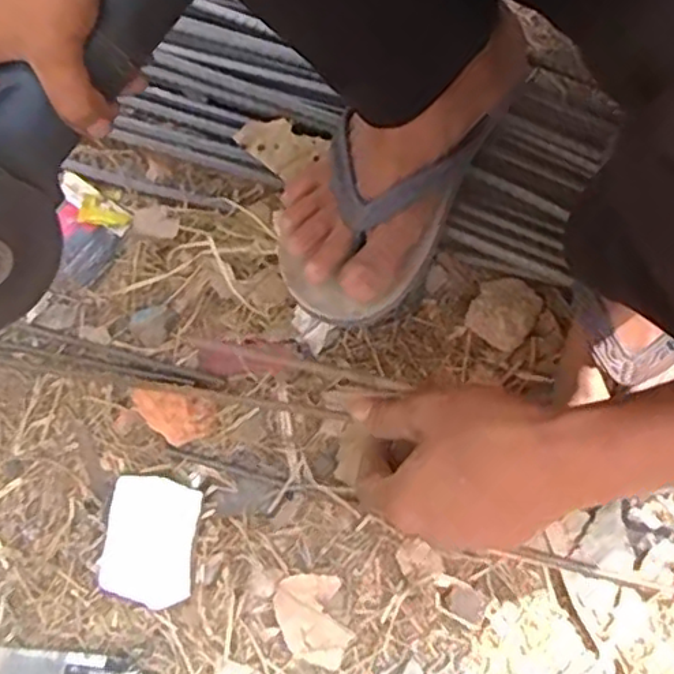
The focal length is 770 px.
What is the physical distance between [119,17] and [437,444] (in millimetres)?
288

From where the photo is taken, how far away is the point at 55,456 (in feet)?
1.726

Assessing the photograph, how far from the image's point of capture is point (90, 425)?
20.76 inches

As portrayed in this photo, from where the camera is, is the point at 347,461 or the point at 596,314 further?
the point at 347,461

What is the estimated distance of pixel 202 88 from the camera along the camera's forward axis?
589 mm

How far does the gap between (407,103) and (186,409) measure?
0.778 ft

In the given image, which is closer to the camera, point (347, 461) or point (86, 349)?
point (347, 461)

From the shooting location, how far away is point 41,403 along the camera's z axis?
1.755ft

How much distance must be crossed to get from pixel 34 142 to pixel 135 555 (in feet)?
0.820

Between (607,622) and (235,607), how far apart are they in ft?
0.713

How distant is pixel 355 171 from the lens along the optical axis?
0.491 meters

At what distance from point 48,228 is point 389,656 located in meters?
0.306

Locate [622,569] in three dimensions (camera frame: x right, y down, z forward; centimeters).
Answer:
(16.9, 13.7, 45.9)

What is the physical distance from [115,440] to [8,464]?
71mm

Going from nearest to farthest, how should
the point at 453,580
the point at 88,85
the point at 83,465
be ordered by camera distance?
1. the point at 88,85
2. the point at 453,580
3. the point at 83,465

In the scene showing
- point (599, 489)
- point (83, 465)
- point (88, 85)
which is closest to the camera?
point (599, 489)

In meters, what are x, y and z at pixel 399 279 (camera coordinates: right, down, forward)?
(0.039, -0.036, 0.480)

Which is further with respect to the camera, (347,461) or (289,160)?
(289,160)

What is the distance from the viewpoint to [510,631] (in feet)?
1.492

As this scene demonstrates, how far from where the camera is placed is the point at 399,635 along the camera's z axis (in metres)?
0.456

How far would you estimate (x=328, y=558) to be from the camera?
0.482 metres

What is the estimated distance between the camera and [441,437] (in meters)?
0.368

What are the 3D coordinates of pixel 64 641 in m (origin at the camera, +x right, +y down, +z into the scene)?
(-0.159, 0.178, 0.472)
